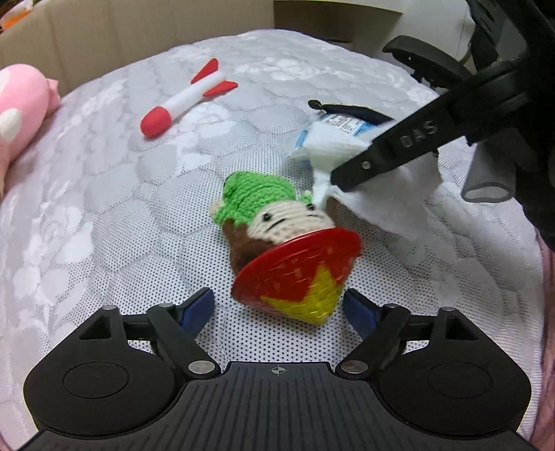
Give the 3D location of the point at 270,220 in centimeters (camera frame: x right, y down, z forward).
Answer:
(-0.4, -0.4, 12.8)

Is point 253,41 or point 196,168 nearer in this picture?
point 196,168

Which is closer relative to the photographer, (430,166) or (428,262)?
(430,166)

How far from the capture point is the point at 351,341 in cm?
15.4

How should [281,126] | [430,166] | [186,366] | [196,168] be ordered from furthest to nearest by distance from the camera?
[281,126]
[196,168]
[430,166]
[186,366]

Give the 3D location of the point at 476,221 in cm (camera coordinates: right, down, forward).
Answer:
(20.2, -0.8, 20.8)

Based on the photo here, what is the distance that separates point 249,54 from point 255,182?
19.29 inches

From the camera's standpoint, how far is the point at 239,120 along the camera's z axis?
0.304 meters

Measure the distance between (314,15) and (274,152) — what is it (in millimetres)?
1634

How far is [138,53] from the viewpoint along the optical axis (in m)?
0.554

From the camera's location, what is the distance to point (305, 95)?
0.348 meters

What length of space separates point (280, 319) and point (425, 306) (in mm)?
106

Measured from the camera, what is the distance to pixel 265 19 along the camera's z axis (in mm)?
678

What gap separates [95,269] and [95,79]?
0.672 meters

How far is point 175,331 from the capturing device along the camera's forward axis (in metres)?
0.078

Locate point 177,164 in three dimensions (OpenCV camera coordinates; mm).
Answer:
(-106, -69, 255)

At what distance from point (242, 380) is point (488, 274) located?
0.228 metres

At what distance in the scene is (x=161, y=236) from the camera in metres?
0.204

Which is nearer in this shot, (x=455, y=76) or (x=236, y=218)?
(x=236, y=218)

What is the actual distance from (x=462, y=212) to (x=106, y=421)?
292mm

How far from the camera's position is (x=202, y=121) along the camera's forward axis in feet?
0.991

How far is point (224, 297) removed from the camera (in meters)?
0.173

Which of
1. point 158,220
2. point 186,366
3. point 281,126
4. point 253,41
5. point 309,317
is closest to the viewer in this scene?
point 186,366
